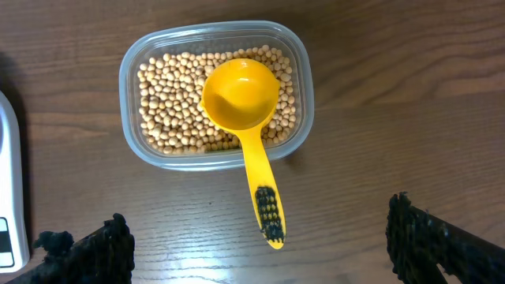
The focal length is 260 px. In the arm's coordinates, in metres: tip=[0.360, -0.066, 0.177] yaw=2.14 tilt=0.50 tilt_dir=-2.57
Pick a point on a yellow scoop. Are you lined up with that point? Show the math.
Yellow scoop: at (241, 87)
Spot straight below the gripper: (250, 194)
Gap right in the picture ≈ -0.010 m
Gap up in the picture ≈ 0.091 m
Picture right, in the arm's axes = (cos(yaw), sin(yaw)) = (cos(2.14), sin(2.14)) = (-0.539, 0.842)
Picture up, in the arm's axes = (-sin(yaw), cos(yaw)) = (-0.842, -0.539)
Move = gap right * picture right + gap up * picture up = -0.010 * (-0.539, 0.842) + 0.091 * (-0.842, -0.539) = (-0.071, -0.057) m
Goal = tip + move = (0.360, -0.066) + (-0.071, -0.057) = (0.289, -0.123) m
Length of the move = sqrt((-0.071)^2 + (-0.057)^2) = 0.091 m
Lined up (within 0.02 m)? 0.091 >= 0.02, so no
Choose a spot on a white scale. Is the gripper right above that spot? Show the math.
White scale: at (14, 253)
Spot straight below the gripper: (250, 194)
Gap right in the picture ≈ -0.249 m
Gap up in the picture ≈ -0.075 m
Picture right, in the arm's axes = (cos(yaw), sin(yaw)) = (cos(2.14), sin(2.14)) = (-0.539, 0.842)
Picture up, in the arm's axes = (-sin(yaw), cos(yaw)) = (-0.842, -0.539)
Move = gap right * picture right + gap up * picture up = -0.249 * (-0.539, 0.842) + (-0.075) * (-0.842, -0.539) = (0.197, -0.169) m
Goal = tip + move = (0.360, -0.066) + (0.197, -0.169) = (0.557, -0.235) m
Length of the move = sqrt(0.197^2 + (-0.169)^2) = 0.260 m
Lined up (within 0.02 m)? 0.260 >= 0.02, so no
